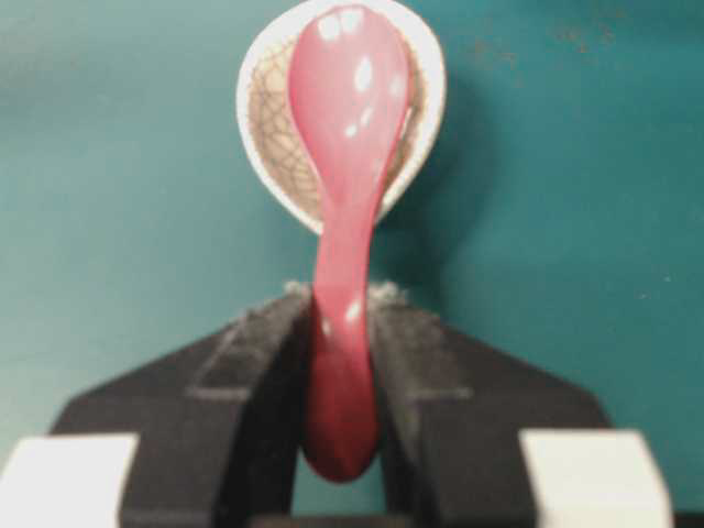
What distance separates the spoon at 343,253 from the camera?
approximately 164 mm
Distance of the surface at 377,253 from the lens?
approximately 219 mm
i need the depth for the surface at 607,380
approximately 189 mm
How far apart are the spoon at 343,253 and the surface at 127,272 in real space, point to point?
approximately 94 mm
Please tell me the depth of the surface at 519,268 as seen from the camera.
approximately 210 mm
quick check: the surface at 488,128 or the surface at 216,30 closer to cam?
the surface at 488,128
